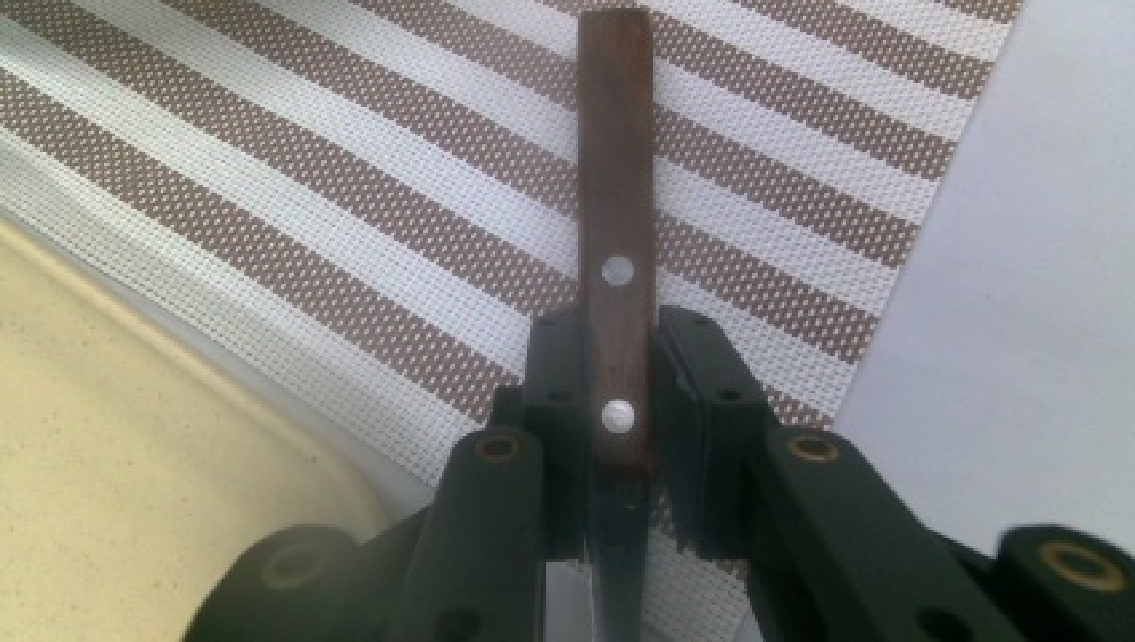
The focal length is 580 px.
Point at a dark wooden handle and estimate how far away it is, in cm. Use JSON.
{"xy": [617, 46], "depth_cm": 9.8}
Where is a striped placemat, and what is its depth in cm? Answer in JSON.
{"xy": [293, 159], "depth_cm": 12.7}
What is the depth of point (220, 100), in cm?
13.2
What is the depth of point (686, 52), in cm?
13.0
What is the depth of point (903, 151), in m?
0.122
